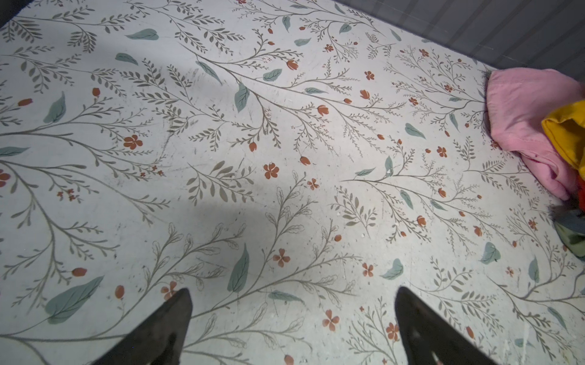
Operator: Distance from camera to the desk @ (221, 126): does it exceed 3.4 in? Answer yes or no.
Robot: yes
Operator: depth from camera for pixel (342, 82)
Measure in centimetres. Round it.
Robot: approximately 28 cm
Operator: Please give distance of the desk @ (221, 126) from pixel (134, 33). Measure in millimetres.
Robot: approximately 148 mm
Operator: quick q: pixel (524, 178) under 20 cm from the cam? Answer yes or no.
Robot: no
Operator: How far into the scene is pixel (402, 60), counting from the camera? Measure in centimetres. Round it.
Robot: approximately 34 cm
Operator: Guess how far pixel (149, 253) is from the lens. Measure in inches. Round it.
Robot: approximately 6 in
